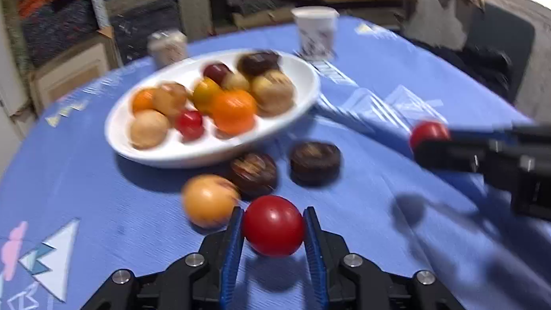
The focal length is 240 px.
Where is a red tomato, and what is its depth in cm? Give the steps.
Pixel: (272, 225)
Edges: (273, 195), (273, 256)
Span in the image = 256 - 195 = 61 px
True span ≈ 3.0 cm
Distance from the camera = focal length * true span / span in the image = 240 * 3.0 / 61 = 11.8 cm
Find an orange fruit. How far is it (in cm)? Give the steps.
Pixel: (235, 107)
Edges: (212, 115), (256, 110)
Span in the image = sqrt((256 - 212)^2 + (115 - 110)^2) = 44 px
True span ≈ 4.2 cm
Distance from the camera = focal length * true span / span in the image = 240 * 4.2 / 44 = 22.9 cm
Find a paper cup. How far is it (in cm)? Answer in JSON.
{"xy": [316, 23], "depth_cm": 33.3}
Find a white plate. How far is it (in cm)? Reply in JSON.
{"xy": [209, 150], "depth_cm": 17.9}
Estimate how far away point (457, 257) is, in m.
0.125
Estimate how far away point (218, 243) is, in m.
0.093
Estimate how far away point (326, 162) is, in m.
0.184
